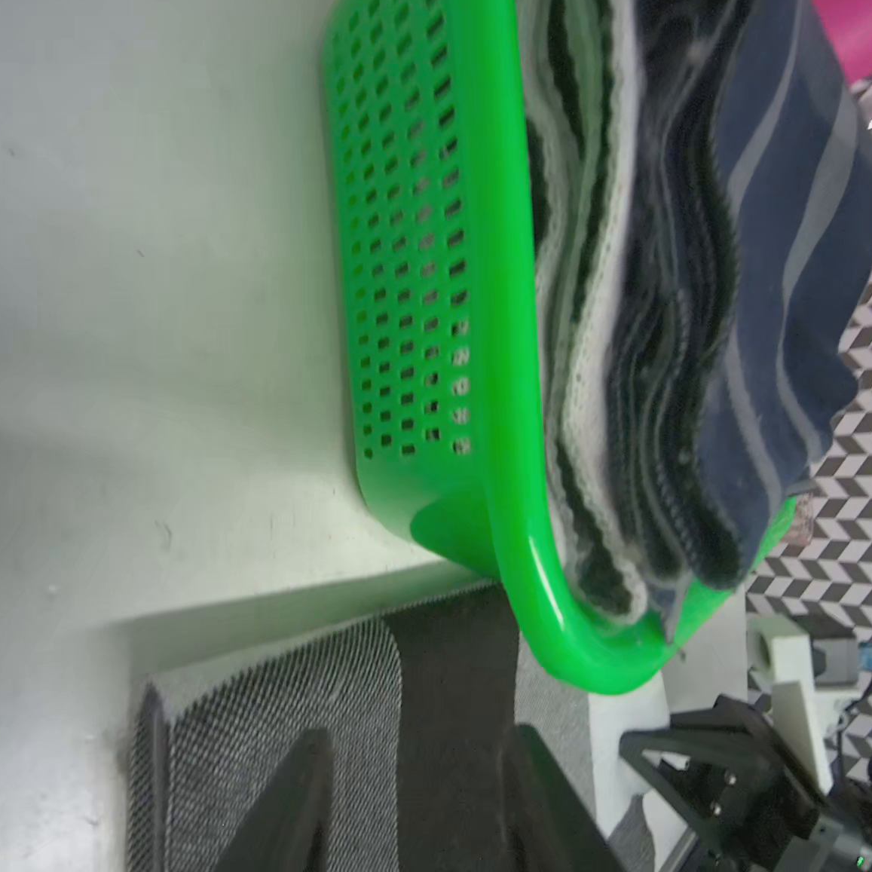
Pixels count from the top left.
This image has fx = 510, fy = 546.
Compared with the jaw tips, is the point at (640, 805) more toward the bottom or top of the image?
bottom

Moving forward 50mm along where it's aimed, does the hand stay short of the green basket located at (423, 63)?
yes

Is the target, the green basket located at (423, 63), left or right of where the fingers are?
right

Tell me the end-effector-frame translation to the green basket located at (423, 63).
15mm to the right, 110mm up, 104mm forward

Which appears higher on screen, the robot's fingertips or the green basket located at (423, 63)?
the green basket located at (423, 63)

